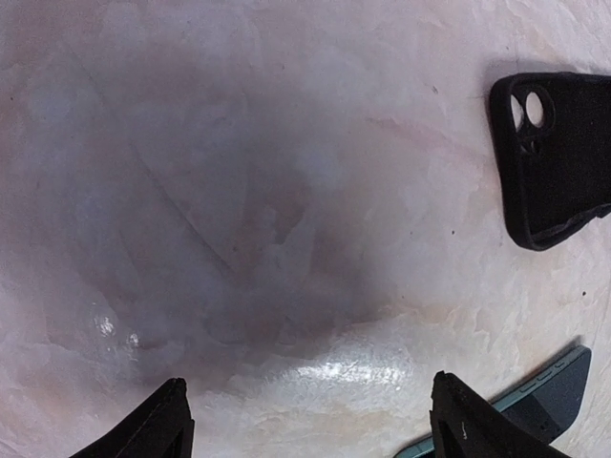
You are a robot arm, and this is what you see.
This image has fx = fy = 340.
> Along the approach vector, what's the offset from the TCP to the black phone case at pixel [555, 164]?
6 cm
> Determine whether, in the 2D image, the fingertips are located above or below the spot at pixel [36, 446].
above
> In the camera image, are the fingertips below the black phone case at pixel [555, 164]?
yes
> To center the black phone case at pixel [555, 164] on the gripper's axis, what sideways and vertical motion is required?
right by 12 cm; up by 6 cm
